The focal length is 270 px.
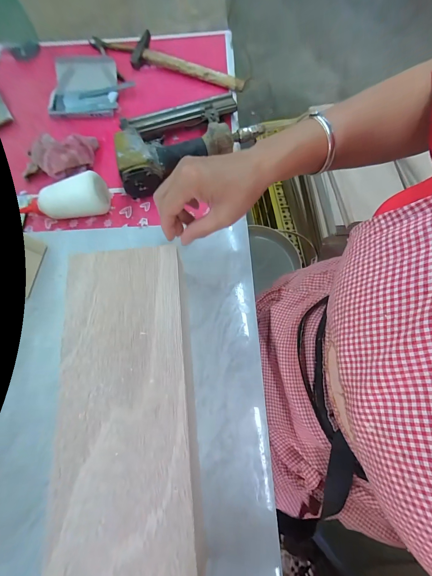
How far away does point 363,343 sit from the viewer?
0.593 feet

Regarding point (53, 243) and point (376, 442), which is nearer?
point (376, 442)

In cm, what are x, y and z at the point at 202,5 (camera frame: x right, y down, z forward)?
(-3.2, -65.5, 61.5)

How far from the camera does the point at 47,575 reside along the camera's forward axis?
0.221 metres

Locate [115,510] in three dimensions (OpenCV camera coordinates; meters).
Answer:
(-0.087, 0.192, 0.229)

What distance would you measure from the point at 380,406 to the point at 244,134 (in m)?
0.442

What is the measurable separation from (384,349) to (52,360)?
38.5cm

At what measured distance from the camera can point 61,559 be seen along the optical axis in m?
0.222

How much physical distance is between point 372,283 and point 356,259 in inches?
1.16

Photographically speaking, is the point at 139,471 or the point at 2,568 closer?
the point at 139,471

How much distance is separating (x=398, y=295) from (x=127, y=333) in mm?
240

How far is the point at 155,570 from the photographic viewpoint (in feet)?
0.706

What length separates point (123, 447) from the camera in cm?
24.5

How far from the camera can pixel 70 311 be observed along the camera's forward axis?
0.287 meters

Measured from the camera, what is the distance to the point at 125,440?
0.246m

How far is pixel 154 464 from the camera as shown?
241 mm

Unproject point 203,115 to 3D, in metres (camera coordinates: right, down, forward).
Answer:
(-0.022, -0.306, 0.471)

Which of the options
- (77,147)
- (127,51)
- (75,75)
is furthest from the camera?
(127,51)

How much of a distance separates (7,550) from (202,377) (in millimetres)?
282

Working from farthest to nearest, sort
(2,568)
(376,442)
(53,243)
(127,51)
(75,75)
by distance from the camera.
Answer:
(127,51) > (75,75) > (53,243) > (2,568) > (376,442)

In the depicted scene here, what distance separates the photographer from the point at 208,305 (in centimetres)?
38.3

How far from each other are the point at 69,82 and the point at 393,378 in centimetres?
72.0

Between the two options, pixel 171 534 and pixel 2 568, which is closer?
pixel 171 534
